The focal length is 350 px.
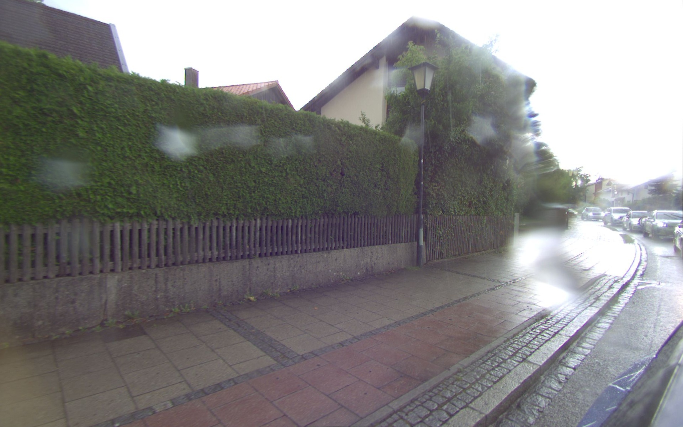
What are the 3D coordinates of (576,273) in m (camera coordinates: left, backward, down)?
(-5.09, -7.51, 1.32)

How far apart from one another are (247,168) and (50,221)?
215 cm

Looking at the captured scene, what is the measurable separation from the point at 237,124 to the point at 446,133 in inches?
193

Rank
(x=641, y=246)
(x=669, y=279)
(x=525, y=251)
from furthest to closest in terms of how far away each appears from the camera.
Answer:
1. (x=641, y=246)
2. (x=525, y=251)
3. (x=669, y=279)

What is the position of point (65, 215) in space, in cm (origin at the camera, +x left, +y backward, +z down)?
(266, -346, 5)

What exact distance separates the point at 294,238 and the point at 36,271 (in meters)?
2.99

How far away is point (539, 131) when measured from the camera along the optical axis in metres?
10.0

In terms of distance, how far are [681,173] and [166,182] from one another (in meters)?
67.6

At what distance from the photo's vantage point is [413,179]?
799cm

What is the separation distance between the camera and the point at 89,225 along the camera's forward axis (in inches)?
142

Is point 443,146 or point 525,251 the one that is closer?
point 443,146

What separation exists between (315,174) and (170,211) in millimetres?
2174

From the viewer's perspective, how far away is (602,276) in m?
7.35

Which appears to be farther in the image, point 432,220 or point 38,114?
point 432,220

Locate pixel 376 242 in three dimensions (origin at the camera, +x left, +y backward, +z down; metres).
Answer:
(-0.75, -6.67, 0.59)

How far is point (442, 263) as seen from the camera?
7862mm

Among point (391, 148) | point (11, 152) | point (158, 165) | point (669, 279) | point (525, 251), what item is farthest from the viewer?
point (525, 251)

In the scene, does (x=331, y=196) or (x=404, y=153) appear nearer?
(x=331, y=196)

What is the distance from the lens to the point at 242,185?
470 cm

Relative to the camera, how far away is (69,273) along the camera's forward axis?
359 cm

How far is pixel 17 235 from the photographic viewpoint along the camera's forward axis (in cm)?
323

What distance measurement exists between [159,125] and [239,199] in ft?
4.20

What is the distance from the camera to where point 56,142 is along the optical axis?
132 inches
